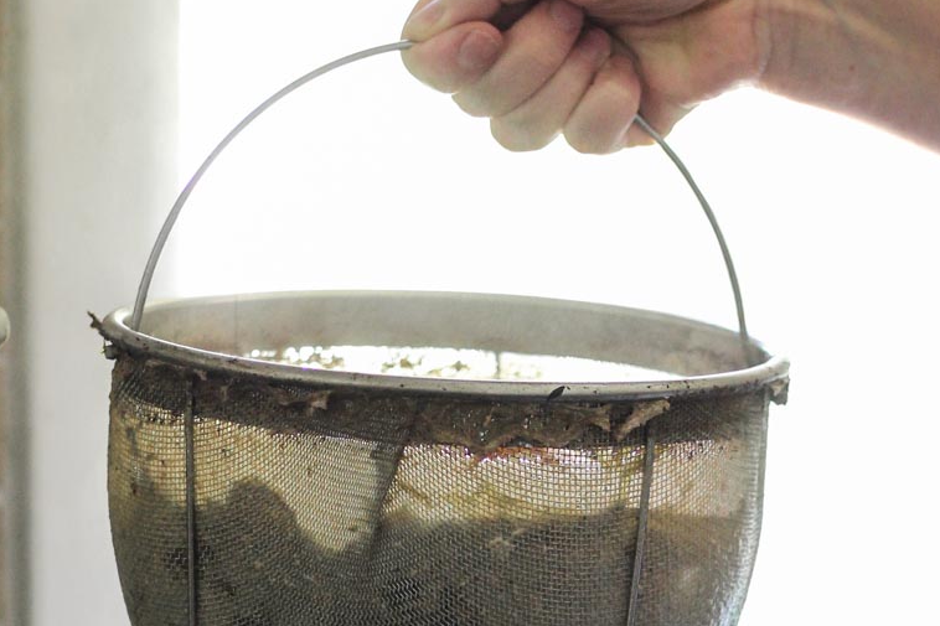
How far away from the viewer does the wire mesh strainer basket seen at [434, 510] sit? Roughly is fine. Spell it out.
One thousand one hundred sixty millimetres
